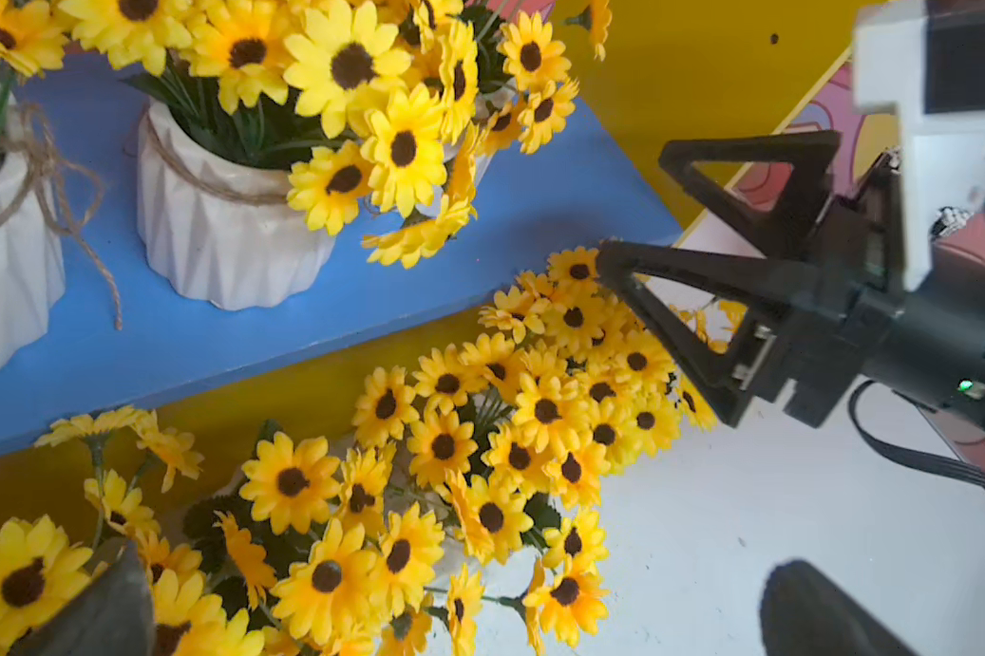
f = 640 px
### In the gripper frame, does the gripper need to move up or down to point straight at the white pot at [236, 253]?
Move the gripper down.

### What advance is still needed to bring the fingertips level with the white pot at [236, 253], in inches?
6.6 in more.

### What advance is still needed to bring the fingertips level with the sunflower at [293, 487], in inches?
4.7 in more.

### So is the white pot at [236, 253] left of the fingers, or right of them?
Left.

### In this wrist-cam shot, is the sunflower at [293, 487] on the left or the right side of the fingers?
Left for the sunflower at [293, 487].

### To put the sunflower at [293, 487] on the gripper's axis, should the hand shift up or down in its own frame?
Shift down.

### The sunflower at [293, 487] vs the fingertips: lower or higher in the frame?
The sunflower at [293, 487] is higher in the frame.

